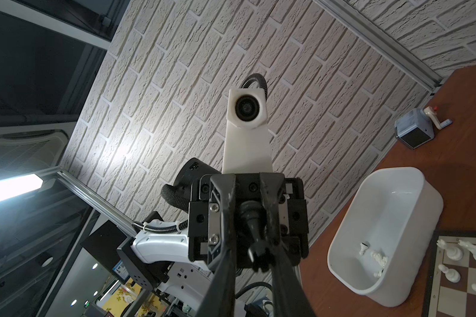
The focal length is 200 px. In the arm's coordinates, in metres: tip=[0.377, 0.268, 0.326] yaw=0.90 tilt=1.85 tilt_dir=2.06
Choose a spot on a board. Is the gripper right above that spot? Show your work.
Board: at (454, 307)
Spot straight below the gripper: (250, 259)
Offset right in the image ≈ 0.035 m
Offset up in the image ≈ 0.167 m (measured parallel to the ground, though from here the point appears below the landing spot)
Image right, in the arm's axes = (cos(yaw), sin(yaw)) = (cos(0.90), sin(0.90)) = (0.622, 0.783)
Image up, in the arm's axes = (-sin(yaw), cos(yaw)) = (-0.783, 0.622)
Move = offset right × image right + offset up × image up = 0.035 × (0.622, 0.783) + 0.167 × (-0.783, 0.622) = (-0.109, 0.131) m
Goal = tip + move = (0.377, 0.268) + (-0.109, 0.131) = (0.268, 0.399) m
Distance to move = √((-0.109)² + 0.131²) = 0.170 m
Lined up (within 0.02 m)? 0.170 ≥ 0.02, so no
